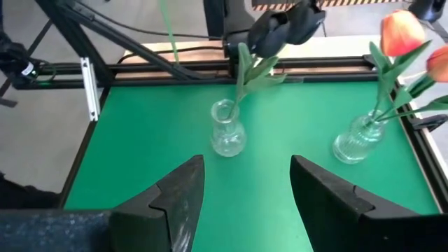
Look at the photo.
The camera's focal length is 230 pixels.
Query: A list of the two items meant to run from right to left was accidentally written left to right. Which item heads that mistaken list, the dark tulip near (x=268, y=31) or the green leaf near (x=383, y=64)?
Result: the dark tulip
Query: When the green leaf near (x=383, y=64) and the dark tulip near (x=268, y=31) are slid together sideways, which edge of the dark tulip near (x=268, y=31) makes contact, left or right?
Result: right
